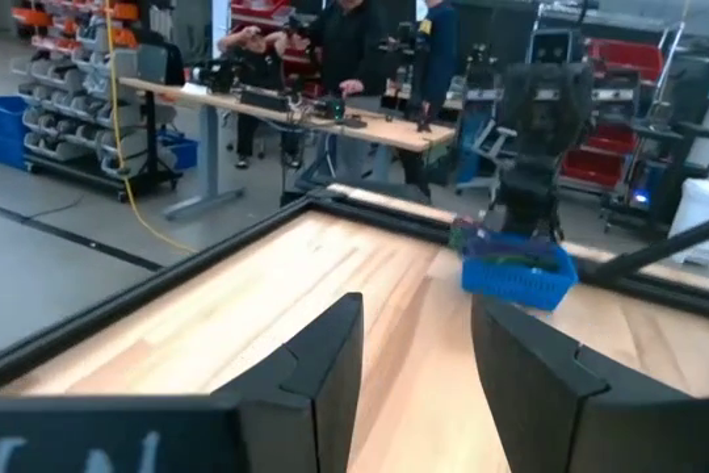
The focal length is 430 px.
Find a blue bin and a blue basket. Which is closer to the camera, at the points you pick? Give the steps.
Blue bin: at (0, 129), depth: about 282.7 cm
Blue basket: at (533, 288), depth: about 55.6 cm
Comparison: 55.6 < 282.7
Answer: blue basket
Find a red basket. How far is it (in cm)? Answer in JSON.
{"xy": [619, 53], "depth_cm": 361.7}
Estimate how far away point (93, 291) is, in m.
1.827
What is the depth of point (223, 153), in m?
3.709
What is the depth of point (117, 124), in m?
2.271
